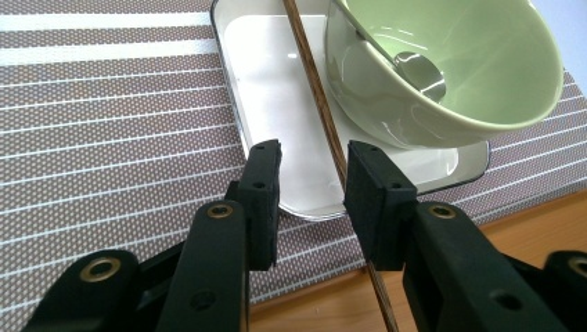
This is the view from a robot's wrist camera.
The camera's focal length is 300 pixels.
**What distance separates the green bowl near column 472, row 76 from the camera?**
~0.186 m

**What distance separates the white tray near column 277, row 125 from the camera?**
~0.168 m

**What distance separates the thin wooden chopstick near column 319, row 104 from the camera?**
~0.159 m

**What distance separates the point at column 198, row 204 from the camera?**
~0.143 m

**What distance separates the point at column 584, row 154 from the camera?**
~0.231 m

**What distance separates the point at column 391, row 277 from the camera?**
~0.149 m

